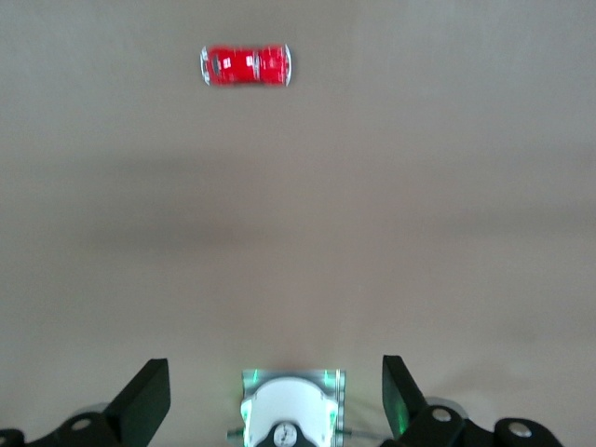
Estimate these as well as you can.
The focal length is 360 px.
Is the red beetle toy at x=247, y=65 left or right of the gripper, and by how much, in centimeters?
It comes to 5.9 cm to the left.

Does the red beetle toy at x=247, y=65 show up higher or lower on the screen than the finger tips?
The red beetle toy at x=247, y=65 is higher in the picture.

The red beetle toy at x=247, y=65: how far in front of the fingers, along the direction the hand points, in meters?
0.315 m in the pointing direction.

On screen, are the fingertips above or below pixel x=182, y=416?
The fingertips appear above pixel x=182, y=416 in the photo.

